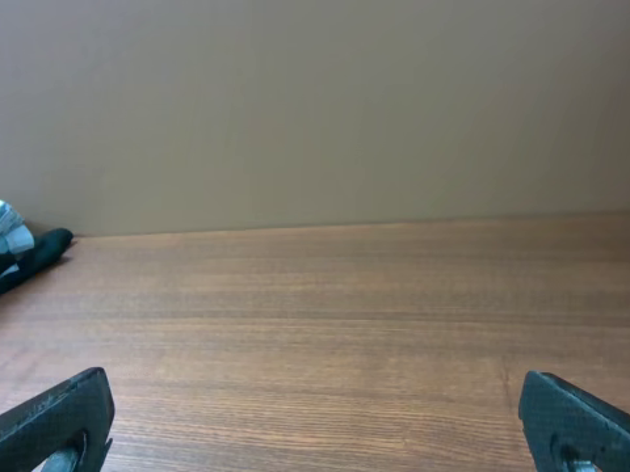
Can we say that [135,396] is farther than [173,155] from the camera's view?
No

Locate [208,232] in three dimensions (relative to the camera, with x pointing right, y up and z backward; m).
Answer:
(-0.169, 0.005, -0.679)

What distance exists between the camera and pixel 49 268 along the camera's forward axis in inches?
25.06

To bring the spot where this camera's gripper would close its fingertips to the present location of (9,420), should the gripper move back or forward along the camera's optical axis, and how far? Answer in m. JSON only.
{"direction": "back", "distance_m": 0.027}

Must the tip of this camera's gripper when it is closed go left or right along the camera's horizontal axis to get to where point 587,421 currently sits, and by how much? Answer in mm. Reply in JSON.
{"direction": "right", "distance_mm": 45}

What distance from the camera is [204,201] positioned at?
661mm

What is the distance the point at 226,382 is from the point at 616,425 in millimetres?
344

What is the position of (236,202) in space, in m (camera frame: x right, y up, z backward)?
(-0.119, 0.051, -0.653)

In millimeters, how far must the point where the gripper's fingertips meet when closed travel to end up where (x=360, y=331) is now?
323

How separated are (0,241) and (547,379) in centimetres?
71.0

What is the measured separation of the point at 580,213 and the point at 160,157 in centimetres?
60.3

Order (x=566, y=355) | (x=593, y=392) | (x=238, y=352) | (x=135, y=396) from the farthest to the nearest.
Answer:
(x=238, y=352) → (x=135, y=396) → (x=566, y=355) → (x=593, y=392)

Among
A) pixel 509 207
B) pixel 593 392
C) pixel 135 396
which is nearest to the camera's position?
pixel 593 392

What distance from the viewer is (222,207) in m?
0.66

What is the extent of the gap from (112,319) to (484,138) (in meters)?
0.51

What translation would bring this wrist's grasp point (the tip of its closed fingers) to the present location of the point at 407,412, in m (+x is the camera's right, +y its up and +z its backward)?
(0.067, -0.098, -0.222)

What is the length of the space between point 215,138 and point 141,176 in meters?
0.14

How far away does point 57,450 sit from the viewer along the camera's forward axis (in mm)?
76

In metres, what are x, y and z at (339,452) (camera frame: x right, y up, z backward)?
(0.017, -0.150, -0.294)

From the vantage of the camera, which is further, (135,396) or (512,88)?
(512,88)

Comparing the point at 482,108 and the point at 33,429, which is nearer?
the point at 33,429

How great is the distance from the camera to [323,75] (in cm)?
54.1

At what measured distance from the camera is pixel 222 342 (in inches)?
16.60

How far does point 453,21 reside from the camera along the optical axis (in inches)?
19.10

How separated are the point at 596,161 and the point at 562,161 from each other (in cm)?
4.1

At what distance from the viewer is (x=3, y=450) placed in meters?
0.06

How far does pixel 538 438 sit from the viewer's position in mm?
87
